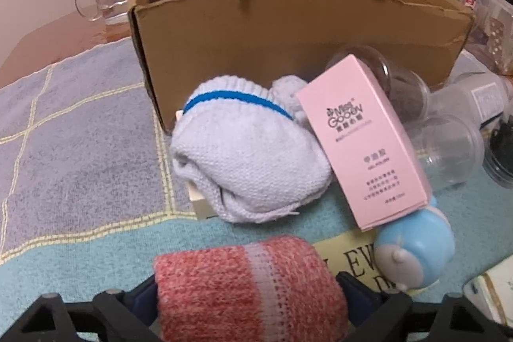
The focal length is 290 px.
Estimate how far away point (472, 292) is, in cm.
14.2
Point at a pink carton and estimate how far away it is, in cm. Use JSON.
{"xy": [360, 133], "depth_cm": 12.8}
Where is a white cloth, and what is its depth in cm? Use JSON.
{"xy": [255, 164], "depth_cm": 12.7}
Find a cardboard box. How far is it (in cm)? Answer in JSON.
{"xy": [262, 14], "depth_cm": 14.6}
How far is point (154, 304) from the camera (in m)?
0.117
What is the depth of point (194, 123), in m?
0.131
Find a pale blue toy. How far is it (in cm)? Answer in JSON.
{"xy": [415, 246], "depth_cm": 12.6}
